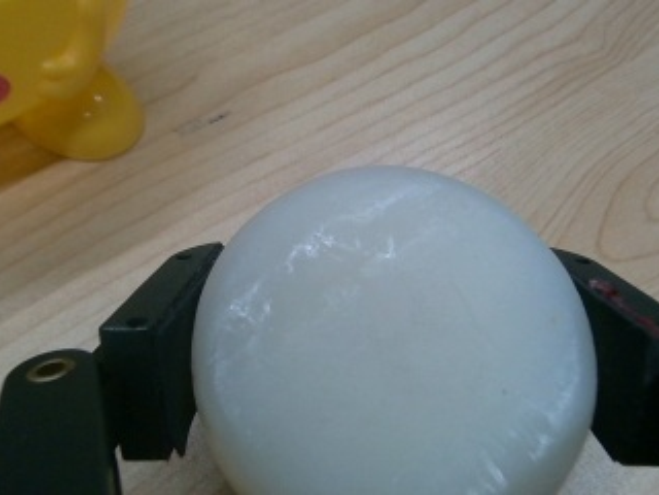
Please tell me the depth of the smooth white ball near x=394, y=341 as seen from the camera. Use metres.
I'd estimate 0.066 metres.
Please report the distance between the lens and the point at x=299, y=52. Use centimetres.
The point at x=299, y=52 sits about 15.9 centimetres away.
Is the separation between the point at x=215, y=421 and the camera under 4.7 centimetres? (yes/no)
no
